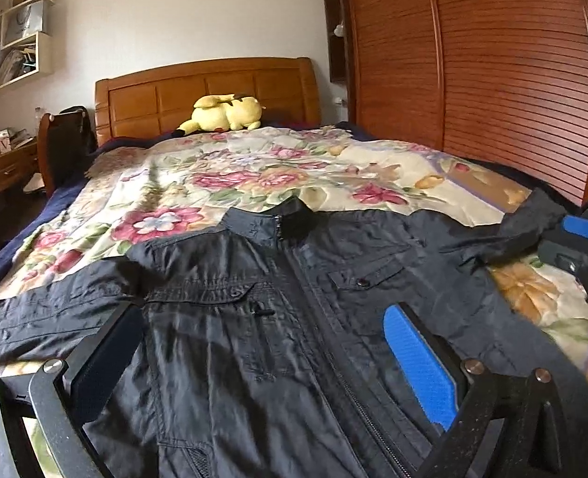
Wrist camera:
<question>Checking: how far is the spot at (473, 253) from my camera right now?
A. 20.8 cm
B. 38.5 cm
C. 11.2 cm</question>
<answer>B</answer>
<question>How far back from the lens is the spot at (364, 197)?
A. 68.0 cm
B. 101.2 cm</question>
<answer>A</answer>
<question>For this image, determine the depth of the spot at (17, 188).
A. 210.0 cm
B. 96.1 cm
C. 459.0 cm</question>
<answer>B</answer>
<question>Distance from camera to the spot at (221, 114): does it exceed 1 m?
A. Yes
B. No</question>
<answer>A</answer>
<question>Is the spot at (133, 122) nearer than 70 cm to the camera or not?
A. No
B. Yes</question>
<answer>A</answer>
